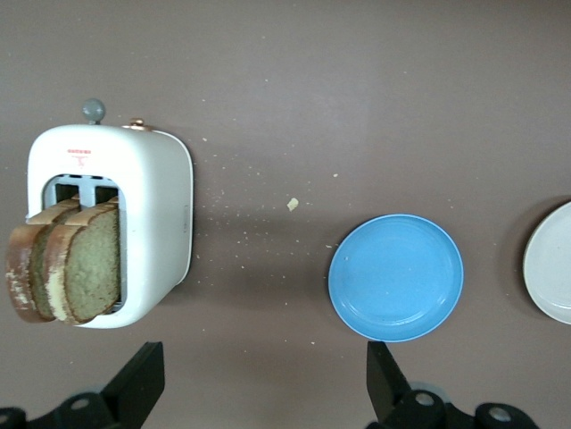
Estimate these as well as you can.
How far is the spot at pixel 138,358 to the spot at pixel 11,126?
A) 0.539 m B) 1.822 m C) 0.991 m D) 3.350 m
A
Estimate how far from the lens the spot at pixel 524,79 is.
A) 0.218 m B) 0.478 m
B
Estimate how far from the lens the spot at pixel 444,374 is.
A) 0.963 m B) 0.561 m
B
